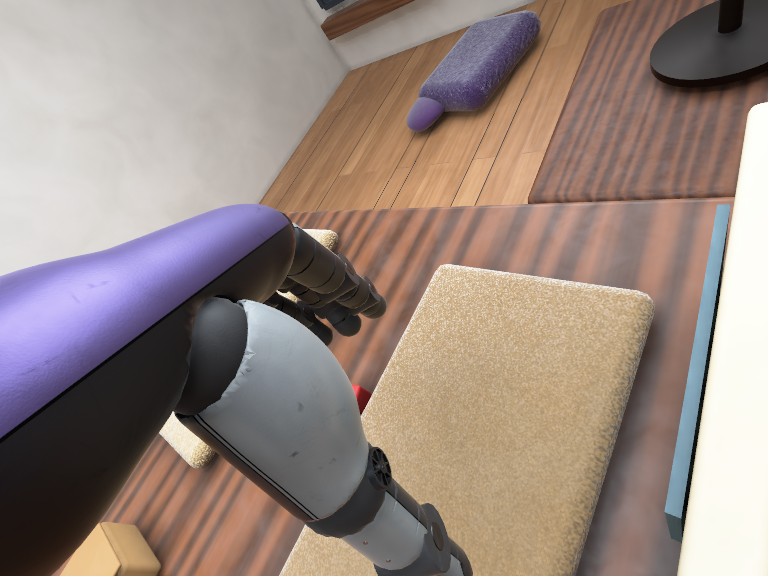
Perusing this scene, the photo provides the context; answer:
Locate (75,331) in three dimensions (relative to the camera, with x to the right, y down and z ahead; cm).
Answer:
(-6.7, 0.9, 8.4)

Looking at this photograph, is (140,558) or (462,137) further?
(462,137)

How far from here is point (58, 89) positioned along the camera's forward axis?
2177mm

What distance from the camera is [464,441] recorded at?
0.388 m

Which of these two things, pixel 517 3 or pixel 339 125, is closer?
pixel 517 3

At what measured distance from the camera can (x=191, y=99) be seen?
8.843 feet

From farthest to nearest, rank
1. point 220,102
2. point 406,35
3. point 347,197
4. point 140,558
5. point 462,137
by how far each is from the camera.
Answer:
1. point 406,35
2. point 220,102
3. point 347,197
4. point 462,137
5. point 140,558

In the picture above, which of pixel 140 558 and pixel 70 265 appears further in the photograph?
pixel 140 558

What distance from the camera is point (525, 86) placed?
6.875ft

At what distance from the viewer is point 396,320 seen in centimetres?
56.9

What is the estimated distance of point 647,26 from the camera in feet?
5.305

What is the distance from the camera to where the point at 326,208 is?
8.295 feet

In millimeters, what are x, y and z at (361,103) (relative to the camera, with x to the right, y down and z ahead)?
(-181, -1487, 3137)

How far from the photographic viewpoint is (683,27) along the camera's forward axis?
1414mm

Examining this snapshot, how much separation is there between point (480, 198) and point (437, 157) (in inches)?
19.67

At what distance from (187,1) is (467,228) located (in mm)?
3085

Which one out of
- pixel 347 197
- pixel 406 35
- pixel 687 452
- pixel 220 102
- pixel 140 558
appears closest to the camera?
pixel 687 452

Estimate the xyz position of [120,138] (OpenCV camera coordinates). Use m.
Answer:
(-1.636, -0.928, 2.416)

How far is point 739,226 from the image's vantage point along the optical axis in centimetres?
18.6

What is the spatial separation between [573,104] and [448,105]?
0.809 metres

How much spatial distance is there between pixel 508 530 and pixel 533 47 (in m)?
2.617

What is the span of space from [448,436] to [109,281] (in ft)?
1.195

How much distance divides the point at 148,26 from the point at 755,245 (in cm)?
326.2
